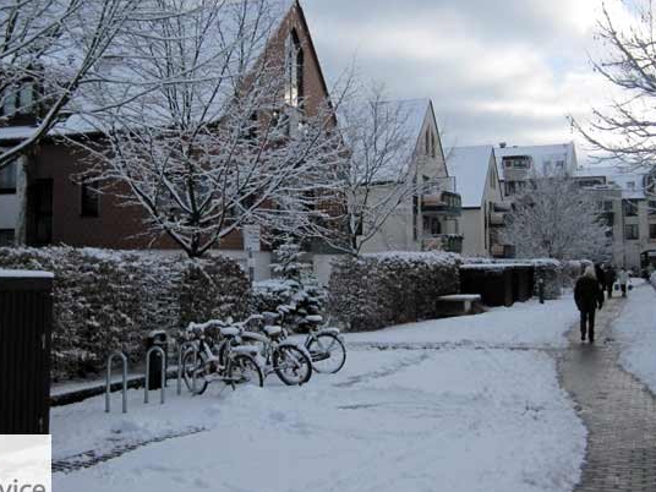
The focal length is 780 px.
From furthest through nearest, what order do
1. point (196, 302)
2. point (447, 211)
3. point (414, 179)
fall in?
point (447, 211) → point (414, 179) → point (196, 302)

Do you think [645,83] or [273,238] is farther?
[273,238]

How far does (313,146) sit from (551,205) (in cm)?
3652

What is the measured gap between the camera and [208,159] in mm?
15222

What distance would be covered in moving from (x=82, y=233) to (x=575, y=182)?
38657 mm

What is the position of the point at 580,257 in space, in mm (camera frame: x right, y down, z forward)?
(16840, 769, 52171)

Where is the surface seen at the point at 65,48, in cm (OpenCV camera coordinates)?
(-297, -223, 874)

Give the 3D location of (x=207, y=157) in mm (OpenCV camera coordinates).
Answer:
(-2354, -1732, 15151)

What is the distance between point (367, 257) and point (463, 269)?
8.57 m

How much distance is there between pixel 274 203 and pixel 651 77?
8155mm

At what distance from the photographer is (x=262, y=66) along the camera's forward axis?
1537cm

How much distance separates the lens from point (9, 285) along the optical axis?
706 cm

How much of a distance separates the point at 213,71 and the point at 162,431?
7780mm

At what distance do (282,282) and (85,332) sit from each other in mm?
11444

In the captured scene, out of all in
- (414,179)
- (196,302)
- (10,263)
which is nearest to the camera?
(10,263)

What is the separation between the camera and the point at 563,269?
4347 centimetres

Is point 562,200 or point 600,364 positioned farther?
point 562,200

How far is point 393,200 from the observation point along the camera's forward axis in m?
27.5

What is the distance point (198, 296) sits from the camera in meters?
14.0

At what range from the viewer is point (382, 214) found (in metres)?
27.2

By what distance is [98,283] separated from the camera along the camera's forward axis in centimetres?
1151

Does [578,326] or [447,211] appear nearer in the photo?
[578,326]

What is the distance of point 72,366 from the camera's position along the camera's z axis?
11214mm
